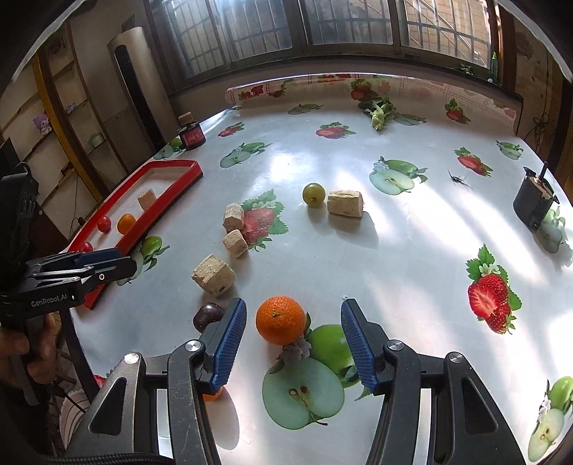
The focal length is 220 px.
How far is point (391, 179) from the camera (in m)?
0.258
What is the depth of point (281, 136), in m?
0.396
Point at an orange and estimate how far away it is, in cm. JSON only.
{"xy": [281, 320], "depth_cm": 14.2}
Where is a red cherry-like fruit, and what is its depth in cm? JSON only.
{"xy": [104, 223], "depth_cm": 30.1}
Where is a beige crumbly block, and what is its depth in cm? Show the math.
Position in the image: (343, 202)
Edge pixels: (327, 201), (362, 204)
Size in pixels = sqrt((362 - 327)**2 + (204 - 201)**2) = 35 px
Real size ~ 3.6 cm
Distance = focal length * real size / size in pixels = 220 * 3.6 / 35 = 22.6 cm
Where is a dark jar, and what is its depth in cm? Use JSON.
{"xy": [192, 136], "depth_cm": 44.2}
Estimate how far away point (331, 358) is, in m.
0.146
